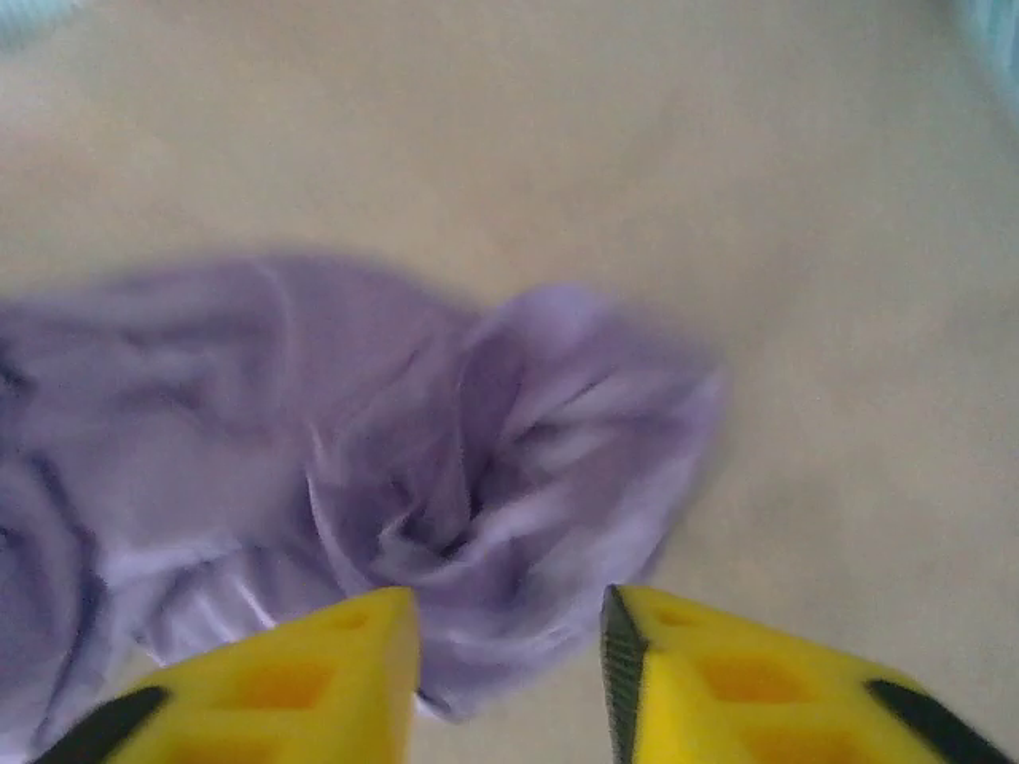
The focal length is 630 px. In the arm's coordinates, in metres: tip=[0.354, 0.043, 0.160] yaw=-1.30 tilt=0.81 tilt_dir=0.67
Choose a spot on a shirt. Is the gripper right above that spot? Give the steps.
Shirt: pixel (526, 462)
Spot straight below the gripper: (666, 581)
Error right in the image ~ -0.050 m
Error up in the image ~ 0.045 m
Image right, in the arm's axes = (cos(yaw), sin(yaw)) = (cos(-1.30), sin(-1.30)) = (0.267, -0.964)
Image up, in the arm's axes = (-sin(yaw), cos(yaw)) = (0.964, 0.267)
Move = error right * image right + error up * image up = -0.050 * (0.267, -0.964) + 0.045 * (0.964, 0.267) = (0.030, 0.060) m
New position = tip + move = (0.354, 0.043) + (0.030, 0.060) = (0.384, 0.103) m
Distance to move = sqrt(0.030**2 + 0.060**2) = 0.067 m
Lined up (within 0.02 m)? 0.067 >= 0.02, so no
